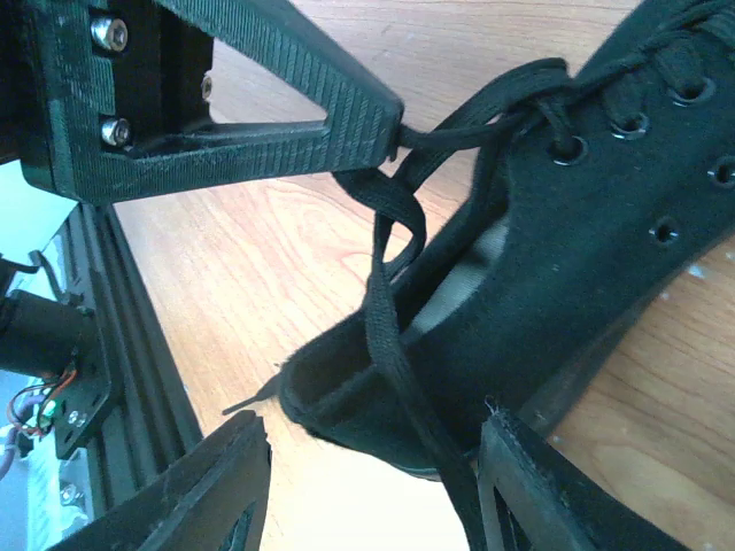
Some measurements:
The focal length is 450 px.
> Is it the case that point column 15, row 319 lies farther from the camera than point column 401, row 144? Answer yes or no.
yes
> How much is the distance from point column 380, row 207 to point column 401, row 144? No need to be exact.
approximately 18 mm
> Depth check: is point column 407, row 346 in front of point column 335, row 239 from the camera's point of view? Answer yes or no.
yes
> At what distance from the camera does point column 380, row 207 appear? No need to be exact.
approximately 117 mm
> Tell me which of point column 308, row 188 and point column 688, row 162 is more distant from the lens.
point column 308, row 188
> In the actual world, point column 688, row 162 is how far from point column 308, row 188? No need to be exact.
approximately 215 mm
